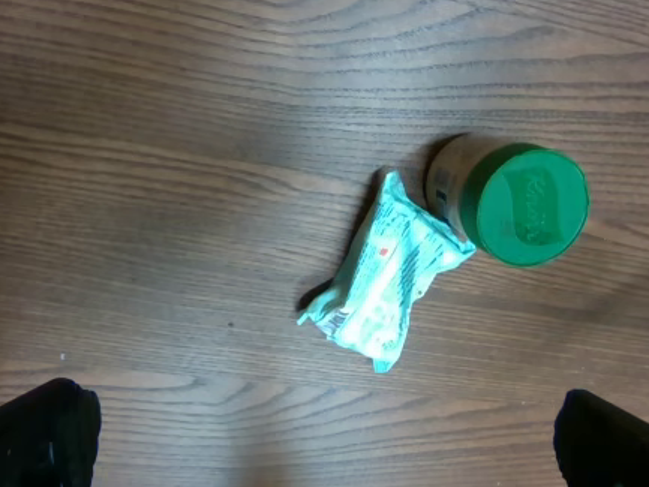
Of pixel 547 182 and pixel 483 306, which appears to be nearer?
pixel 547 182

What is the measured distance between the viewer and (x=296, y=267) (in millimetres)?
341

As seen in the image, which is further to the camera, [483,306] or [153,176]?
[483,306]

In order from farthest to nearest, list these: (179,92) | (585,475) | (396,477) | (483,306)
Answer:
1. (396,477)
2. (483,306)
3. (179,92)
4. (585,475)

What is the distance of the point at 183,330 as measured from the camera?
1.133ft

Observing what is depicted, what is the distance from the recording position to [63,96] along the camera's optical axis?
289mm

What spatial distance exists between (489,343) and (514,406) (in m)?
0.07

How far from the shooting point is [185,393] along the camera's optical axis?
0.36m

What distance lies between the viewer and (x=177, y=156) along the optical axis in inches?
12.13

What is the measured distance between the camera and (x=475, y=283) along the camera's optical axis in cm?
36.3

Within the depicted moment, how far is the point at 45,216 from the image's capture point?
309 mm

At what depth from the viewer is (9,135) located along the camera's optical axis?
0.958 ft

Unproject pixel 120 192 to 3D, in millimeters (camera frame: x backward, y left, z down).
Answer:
(-311, 130, -33)

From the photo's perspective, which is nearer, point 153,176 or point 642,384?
point 153,176

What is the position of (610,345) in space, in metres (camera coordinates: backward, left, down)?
(-0.397, -0.235, 0.083)

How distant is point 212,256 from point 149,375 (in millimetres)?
102

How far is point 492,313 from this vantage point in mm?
373

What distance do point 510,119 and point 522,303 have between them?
5.54 inches

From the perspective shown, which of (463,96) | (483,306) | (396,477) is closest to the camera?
(463,96)

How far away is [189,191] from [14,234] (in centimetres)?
11.5

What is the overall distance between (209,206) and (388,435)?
0.23 m

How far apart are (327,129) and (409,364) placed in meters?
0.19

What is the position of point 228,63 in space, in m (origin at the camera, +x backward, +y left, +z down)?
(-0.295, 0.059, -0.110)
